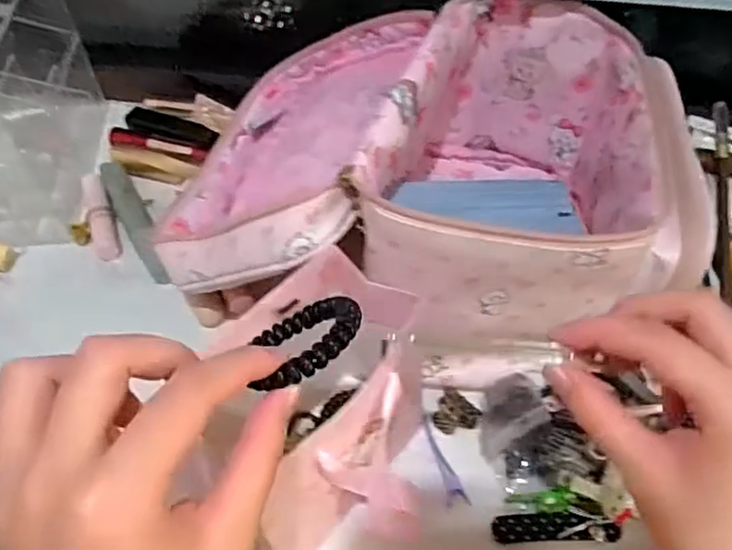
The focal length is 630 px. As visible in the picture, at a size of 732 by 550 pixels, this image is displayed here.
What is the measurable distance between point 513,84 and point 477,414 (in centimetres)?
26.1

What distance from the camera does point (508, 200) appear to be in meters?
0.401

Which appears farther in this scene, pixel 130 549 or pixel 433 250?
pixel 433 250

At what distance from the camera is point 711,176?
0.430 meters

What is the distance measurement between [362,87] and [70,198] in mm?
255

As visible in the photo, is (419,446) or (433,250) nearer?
(433,250)

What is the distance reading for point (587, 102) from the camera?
467 millimetres

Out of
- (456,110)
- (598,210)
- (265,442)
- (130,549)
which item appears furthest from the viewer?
(456,110)

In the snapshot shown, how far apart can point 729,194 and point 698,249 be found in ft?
0.483

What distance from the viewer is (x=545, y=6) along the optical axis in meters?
0.463

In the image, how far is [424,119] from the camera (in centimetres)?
42.0

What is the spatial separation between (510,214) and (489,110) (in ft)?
0.504

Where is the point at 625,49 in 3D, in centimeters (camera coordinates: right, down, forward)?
(17.1, -14.8, 42.0)

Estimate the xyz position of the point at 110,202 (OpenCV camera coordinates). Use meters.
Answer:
(-0.194, -0.053, 0.509)

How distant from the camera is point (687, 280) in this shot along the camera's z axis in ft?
1.066

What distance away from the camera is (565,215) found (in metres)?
0.388

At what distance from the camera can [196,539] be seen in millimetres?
181

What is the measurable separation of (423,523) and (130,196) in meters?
0.344

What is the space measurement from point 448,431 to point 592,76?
0.273 m

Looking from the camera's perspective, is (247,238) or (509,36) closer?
(247,238)

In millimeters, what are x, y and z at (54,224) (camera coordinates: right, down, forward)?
(-237, -37, 511)

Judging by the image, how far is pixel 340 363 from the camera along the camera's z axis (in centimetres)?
33.8

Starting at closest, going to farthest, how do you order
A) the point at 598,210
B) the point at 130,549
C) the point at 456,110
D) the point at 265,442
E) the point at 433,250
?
the point at 130,549, the point at 265,442, the point at 433,250, the point at 598,210, the point at 456,110
